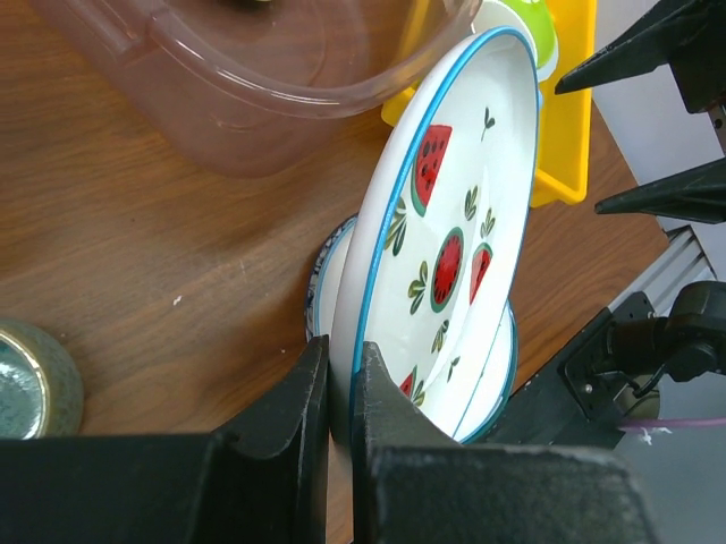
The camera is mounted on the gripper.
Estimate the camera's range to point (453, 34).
28.9 cm
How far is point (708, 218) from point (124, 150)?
40.3 cm
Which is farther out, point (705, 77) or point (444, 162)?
Point (705, 77)
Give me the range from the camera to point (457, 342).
26.7 cm
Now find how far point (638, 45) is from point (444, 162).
17.4 cm
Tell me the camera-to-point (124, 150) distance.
33.1 cm
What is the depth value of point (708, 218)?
26.8 cm
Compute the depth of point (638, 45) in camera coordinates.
25.4 cm
